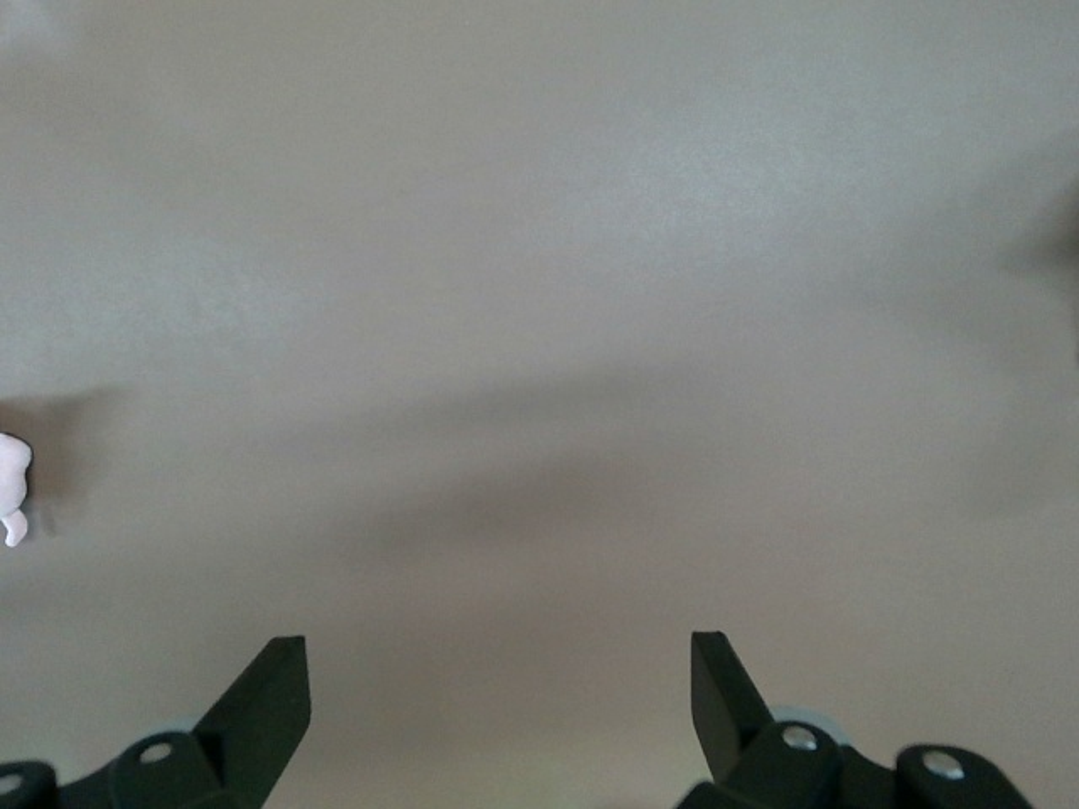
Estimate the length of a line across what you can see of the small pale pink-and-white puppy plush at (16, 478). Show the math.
True size ≈ 10.6 cm
Edges: (16, 439), (16, 545)
Size in pixels = 545 - 439 = 106 px
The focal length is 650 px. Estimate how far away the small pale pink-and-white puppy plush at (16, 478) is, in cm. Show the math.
Distance = focal length * true size / size in pixels = 650 * 10.6 / 106 = 65.0 cm
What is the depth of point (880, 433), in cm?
54.8
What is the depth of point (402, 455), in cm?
60.7
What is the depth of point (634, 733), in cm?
63.3
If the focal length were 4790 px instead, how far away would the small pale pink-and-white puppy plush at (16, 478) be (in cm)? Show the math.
Distance = focal length * true size / size in pixels = 4790 * 10.6 / 106 = 479.0 cm
